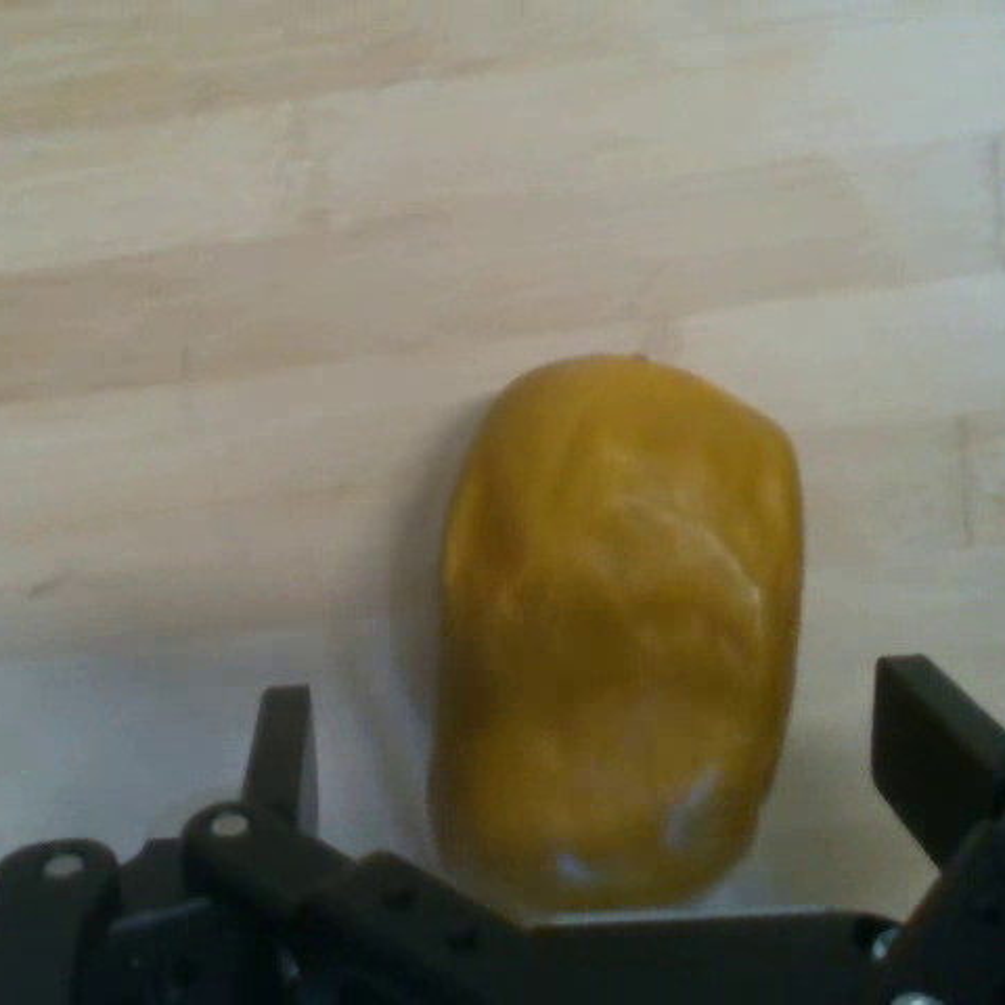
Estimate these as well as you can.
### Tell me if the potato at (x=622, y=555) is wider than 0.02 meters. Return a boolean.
true

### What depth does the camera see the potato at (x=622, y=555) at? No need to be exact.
The potato at (x=622, y=555) sits 0.18 meters from the camera.

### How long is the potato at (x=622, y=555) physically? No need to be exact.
In the real world, the longest dimension of the potato at (x=622, y=555) is about 0.08 meters.

